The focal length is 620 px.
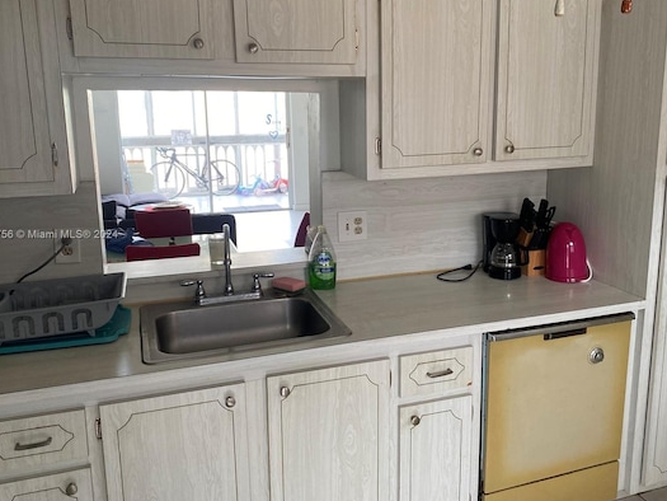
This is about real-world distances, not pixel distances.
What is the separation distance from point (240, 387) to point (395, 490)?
0.65 m

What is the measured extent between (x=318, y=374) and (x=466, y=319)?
53 centimetres

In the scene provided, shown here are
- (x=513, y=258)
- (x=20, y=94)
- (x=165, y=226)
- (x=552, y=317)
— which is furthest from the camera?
(x=165, y=226)

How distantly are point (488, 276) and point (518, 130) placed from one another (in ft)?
2.01

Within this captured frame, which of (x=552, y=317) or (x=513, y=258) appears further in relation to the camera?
(x=513, y=258)

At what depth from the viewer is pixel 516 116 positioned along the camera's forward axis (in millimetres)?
2182

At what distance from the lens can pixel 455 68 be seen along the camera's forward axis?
2.08 meters

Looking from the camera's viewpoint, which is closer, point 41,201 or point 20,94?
point 20,94

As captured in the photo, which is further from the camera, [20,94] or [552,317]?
[552,317]

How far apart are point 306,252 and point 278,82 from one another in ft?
2.13

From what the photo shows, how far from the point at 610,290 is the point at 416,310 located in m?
0.77

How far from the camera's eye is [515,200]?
2624mm

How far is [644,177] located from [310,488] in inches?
60.3

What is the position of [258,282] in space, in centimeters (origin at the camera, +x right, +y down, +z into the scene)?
(-28, 12, 231)

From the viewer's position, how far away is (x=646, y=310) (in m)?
2.19

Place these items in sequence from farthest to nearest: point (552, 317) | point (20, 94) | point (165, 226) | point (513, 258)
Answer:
point (165, 226) → point (513, 258) → point (552, 317) → point (20, 94)

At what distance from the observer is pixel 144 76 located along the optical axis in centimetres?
210

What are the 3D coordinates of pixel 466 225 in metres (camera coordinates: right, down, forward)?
(0.56, -0.10, 2.57)

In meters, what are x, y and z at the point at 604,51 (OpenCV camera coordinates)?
(1.01, -0.74, 2.25)

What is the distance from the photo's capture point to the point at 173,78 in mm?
2141

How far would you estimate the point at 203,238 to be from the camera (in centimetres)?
279

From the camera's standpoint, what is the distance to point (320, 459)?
1.91 m

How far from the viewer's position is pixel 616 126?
222 cm
